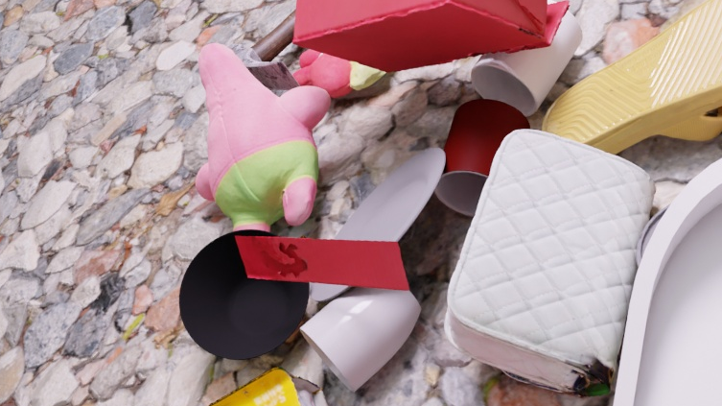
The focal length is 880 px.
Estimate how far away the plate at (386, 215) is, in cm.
80.0
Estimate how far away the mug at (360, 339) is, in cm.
77.1
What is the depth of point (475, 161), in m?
0.765
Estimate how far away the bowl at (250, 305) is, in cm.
83.1
